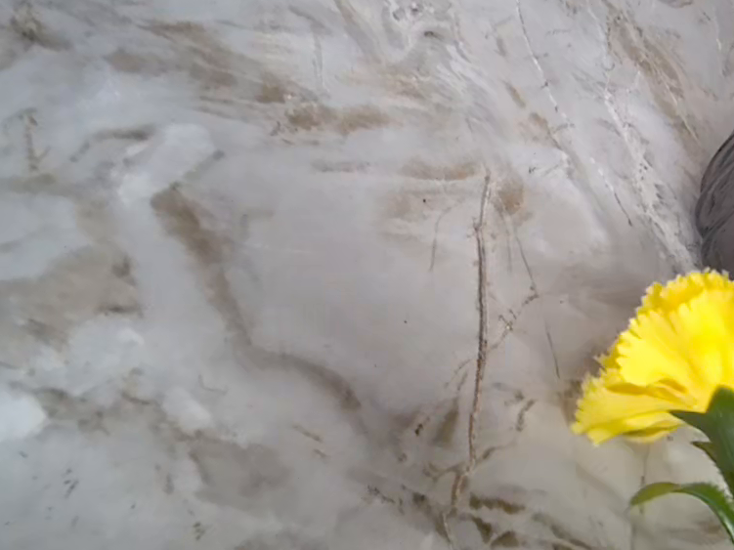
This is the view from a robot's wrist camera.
### Report the depth value at pixel (410, 336). (in centimetres) Just the number.
18.1

### how much deeper in the frame is pixel (257, 6) than pixel (131, 397)
(in centimetres) Just the number.
6.1

### From the camera, how far is pixel (673, 17)? (in centimetres) Just the number.
28.8

### What's the range from the camera to pixel (224, 229)? (in centimetres) Just the number.
17.7

### I'd like to know the distance between pixel (410, 336) and pixel (618, 387). (in centimetres) Just the number.
5.7

### depth of pixel (618, 387)
(in centimetres) Just the number.
16.6

